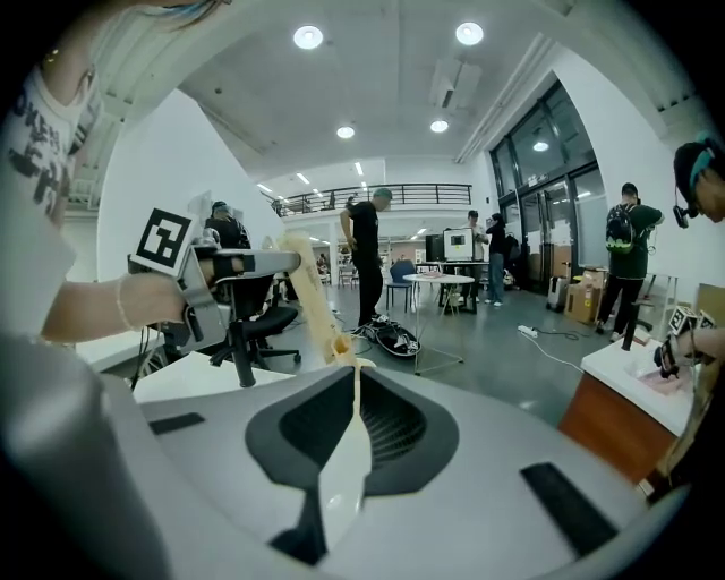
The camera is separated from point (470, 326) by 1.81 metres.
The distance between the lens and point (321, 137) is 4.86 metres.
Comparing how far point (403, 274) and point (364, 125) are from the camera, the nearer is point (403, 274).
The z-distance from the camera to point (463, 203) is 5.18 metres.
The estimated depth of point (231, 147) from the camera is 4.49 metres.
Point (463, 203) and point (403, 274) sit about 4.60 metres from each other.
The vector from point (321, 137) to point (448, 198) has a length of 5.01 metres.
